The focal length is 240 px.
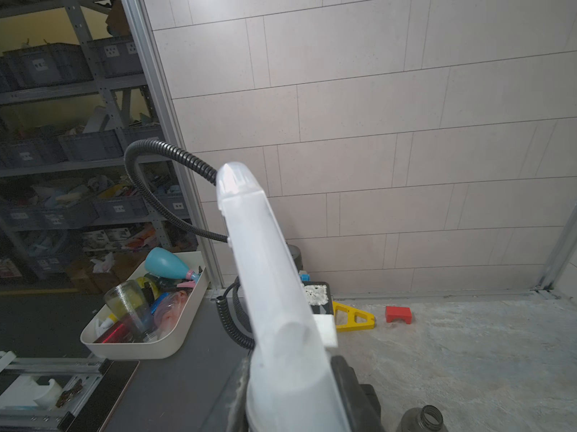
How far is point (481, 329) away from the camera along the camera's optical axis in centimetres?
59.4

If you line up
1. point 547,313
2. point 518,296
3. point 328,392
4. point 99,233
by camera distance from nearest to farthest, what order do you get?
point 328,392
point 547,313
point 518,296
point 99,233

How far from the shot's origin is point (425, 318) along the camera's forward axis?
2.100ft

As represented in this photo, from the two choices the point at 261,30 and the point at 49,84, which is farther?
the point at 49,84

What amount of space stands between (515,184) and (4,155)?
3.124 metres

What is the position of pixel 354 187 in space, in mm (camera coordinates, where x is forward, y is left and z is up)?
(657, -178, 68)

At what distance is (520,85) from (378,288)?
1.922 feet

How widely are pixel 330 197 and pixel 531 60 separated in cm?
48.1

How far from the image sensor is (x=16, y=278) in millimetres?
2428

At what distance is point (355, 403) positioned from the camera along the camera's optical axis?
0.067 meters

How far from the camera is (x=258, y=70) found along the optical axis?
56.4 centimetres

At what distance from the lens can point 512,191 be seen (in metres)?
0.616

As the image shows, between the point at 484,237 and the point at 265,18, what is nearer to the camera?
the point at 265,18

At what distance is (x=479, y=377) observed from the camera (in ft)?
1.646

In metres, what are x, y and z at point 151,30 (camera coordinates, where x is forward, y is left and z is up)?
(0.546, 0.295, 0.373)

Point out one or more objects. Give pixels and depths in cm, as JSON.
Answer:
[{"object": "nozzle", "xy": [194, 276], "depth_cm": 80.0}, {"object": "red block", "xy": [399, 314], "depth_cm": 63.2}]

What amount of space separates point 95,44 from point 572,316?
243.1 centimetres

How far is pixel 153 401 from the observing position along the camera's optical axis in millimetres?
529
